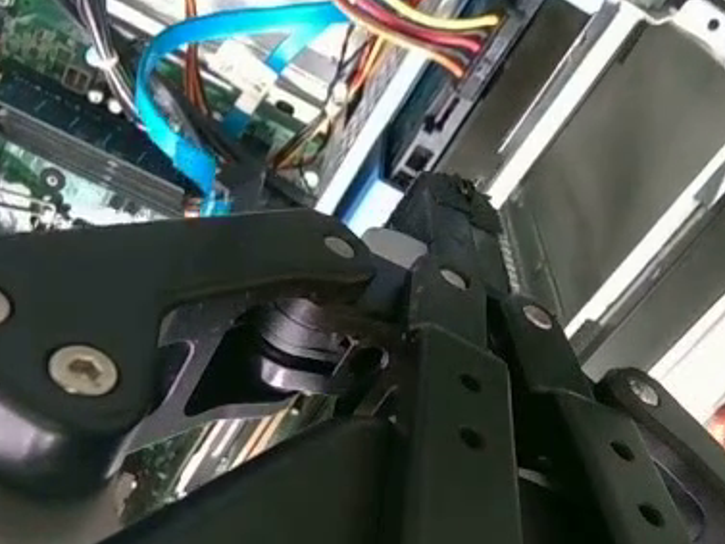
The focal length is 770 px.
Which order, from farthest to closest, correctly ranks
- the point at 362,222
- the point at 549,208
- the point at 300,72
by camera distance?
the point at 300,72
the point at 549,208
the point at 362,222

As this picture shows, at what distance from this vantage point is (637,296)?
8.25 inches

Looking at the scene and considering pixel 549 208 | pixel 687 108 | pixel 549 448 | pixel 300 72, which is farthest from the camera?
pixel 300 72

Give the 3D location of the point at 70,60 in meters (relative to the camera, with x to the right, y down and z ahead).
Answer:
(-0.128, -0.093, 0.339)

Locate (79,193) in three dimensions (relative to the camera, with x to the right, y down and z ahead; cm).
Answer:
(-13.7, -3.8, 37.5)

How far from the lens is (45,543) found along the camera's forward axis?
66 millimetres

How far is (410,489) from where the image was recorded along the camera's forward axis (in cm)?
7.1

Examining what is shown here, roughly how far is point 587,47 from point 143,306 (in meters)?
0.15

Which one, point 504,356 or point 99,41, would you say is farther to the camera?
point 99,41

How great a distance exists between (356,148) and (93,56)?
0.17 meters

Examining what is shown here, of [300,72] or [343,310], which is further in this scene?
[300,72]

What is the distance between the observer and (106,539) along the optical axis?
63 mm

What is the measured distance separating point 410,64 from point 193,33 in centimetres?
7.0

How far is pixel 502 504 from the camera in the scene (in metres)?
0.07

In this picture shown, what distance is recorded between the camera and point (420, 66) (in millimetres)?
202

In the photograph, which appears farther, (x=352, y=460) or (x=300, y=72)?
(x=300, y=72)

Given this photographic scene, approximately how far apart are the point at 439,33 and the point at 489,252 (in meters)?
0.07

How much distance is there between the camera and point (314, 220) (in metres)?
0.12

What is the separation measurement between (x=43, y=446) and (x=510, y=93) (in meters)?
0.16

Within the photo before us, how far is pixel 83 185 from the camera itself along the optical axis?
37.3 cm

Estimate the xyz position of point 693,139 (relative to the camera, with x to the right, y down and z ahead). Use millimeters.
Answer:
(107, -43, 240)

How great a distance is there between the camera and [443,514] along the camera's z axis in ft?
0.23

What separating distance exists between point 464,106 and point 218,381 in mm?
121
